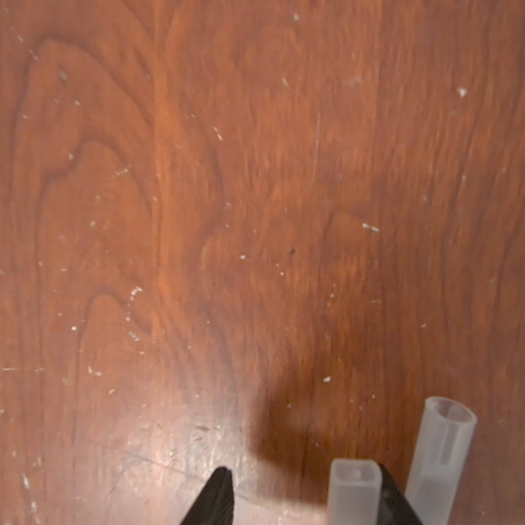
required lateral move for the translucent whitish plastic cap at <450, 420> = right
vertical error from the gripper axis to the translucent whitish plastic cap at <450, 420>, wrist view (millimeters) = up 17
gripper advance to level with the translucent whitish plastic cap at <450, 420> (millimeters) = 7
